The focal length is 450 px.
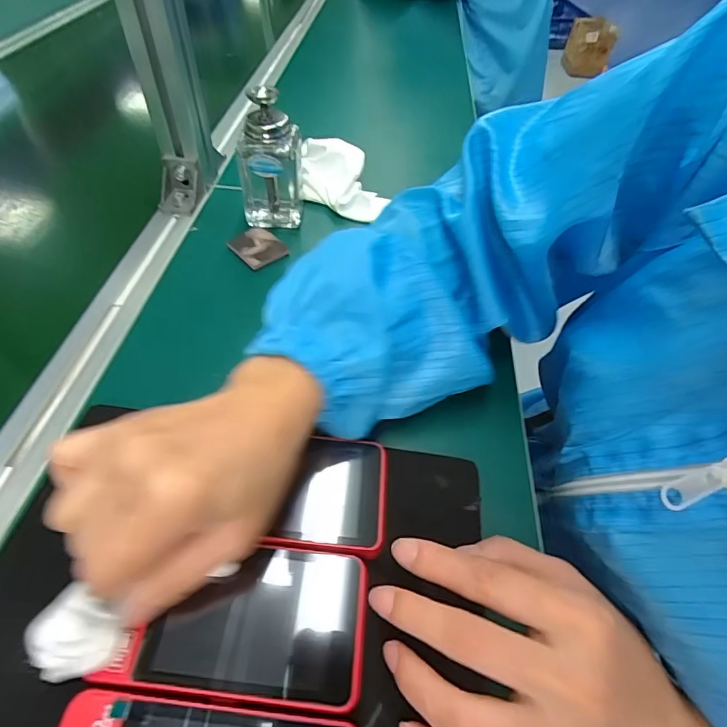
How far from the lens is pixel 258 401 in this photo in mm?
220

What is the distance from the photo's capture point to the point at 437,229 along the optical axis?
0.285m

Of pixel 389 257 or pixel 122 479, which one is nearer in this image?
pixel 122 479

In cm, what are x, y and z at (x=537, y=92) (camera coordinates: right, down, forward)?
(47.2, -73.5, 120.3)

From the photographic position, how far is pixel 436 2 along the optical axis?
0.997 meters

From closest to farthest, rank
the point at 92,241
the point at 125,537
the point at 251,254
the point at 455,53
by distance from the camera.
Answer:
the point at 125,537 < the point at 251,254 < the point at 455,53 < the point at 92,241

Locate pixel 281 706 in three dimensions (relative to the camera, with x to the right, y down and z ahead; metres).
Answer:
(-0.034, 0.141, 0.190)

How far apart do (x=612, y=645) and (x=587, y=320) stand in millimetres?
169

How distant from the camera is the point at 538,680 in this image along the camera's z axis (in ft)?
0.583

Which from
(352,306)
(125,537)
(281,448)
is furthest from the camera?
(352,306)

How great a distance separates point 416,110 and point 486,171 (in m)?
0.736

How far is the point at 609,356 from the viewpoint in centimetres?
23.4

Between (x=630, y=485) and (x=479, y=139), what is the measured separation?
0.206 m

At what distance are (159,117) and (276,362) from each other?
0.328m

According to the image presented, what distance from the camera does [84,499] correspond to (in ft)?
0.624

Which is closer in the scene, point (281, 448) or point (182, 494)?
point (182, 494)

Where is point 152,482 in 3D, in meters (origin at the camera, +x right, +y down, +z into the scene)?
(-0.080, 0.045, 0.169)

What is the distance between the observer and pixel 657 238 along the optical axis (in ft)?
0.737

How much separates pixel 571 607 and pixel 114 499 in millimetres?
187

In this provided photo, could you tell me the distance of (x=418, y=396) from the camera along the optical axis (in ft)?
0.936

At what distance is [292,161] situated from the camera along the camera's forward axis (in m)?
0.382

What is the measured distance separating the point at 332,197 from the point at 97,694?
0.403 meters

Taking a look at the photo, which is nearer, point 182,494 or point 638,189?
point 182,494
